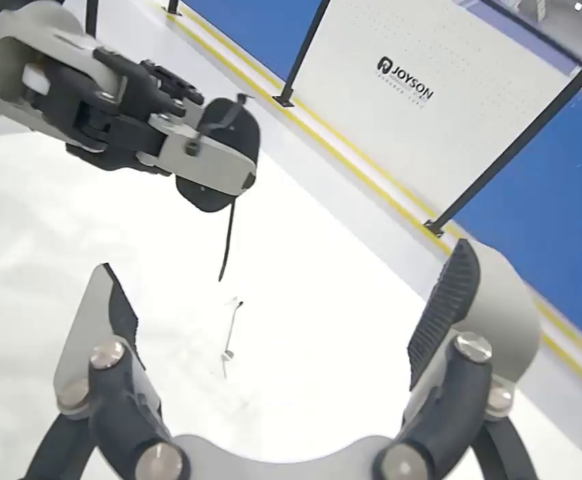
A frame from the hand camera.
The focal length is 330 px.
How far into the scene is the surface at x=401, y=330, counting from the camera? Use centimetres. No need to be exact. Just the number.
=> 50
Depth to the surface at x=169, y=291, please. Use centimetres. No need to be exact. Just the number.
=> 38
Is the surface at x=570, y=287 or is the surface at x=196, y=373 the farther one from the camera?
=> surface at x=570, y=287
